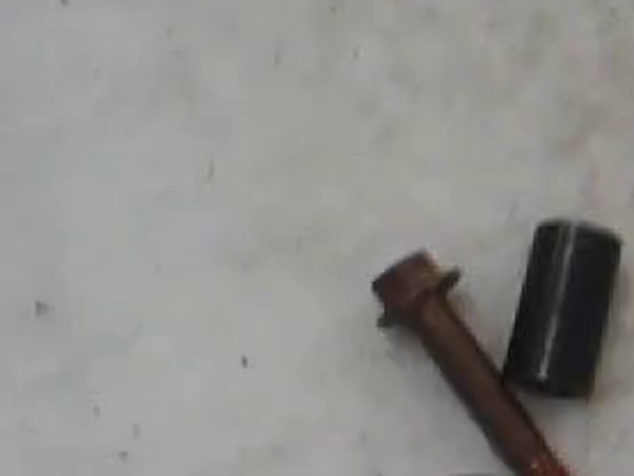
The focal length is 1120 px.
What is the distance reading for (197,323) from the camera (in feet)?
0.798

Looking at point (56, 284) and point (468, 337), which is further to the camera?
point (56, 284)

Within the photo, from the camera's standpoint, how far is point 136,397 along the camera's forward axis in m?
0.240

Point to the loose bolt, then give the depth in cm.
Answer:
(500, 422), 21.9 cm

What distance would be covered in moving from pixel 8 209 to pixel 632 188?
0.140 meters

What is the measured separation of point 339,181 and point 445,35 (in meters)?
0.042

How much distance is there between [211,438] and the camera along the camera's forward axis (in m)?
0.235

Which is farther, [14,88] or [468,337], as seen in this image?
[14,88]

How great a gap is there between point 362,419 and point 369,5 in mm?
96

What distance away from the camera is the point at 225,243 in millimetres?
248

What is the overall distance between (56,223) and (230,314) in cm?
4.6

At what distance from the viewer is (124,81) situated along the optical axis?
0.263 meters

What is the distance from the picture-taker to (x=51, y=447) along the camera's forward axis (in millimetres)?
239

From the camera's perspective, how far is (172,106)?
260mm

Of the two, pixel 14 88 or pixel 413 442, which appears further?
pixel 14 88

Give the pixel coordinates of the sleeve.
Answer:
(561,310)

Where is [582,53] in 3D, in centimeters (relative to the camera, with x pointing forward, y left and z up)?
(25.0, -6.0, 4.1)

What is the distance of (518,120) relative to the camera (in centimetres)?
24.8

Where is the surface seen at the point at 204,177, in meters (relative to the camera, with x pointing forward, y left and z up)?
(0.253, 0.025, 0.014)
